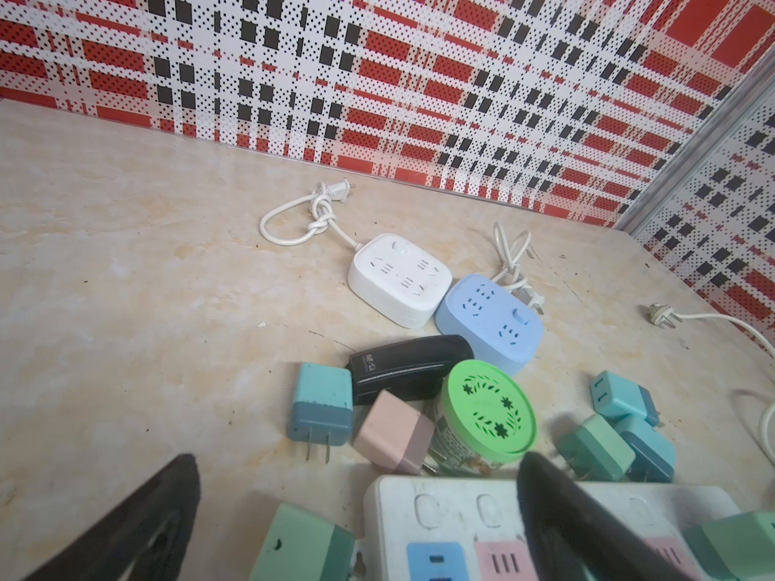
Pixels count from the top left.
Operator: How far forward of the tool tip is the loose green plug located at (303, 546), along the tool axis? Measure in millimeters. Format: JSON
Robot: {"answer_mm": 32}
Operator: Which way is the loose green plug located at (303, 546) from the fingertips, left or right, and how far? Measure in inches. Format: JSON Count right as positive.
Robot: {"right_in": -1.0}
